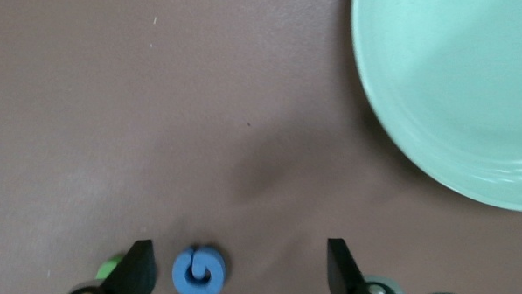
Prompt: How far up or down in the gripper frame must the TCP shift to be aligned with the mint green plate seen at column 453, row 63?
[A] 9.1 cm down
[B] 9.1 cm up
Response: B

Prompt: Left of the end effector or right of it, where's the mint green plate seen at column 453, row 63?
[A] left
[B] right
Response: B

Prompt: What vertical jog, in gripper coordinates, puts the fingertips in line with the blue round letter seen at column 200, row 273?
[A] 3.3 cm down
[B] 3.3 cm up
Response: A

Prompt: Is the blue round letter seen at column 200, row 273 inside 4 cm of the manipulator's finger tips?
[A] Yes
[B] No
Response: B

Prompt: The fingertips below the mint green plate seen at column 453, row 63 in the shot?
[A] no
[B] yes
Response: B

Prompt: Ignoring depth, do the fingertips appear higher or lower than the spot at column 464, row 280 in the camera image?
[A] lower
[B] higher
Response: B

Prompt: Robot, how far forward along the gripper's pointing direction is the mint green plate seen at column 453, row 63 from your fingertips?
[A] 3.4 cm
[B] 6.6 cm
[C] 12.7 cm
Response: A

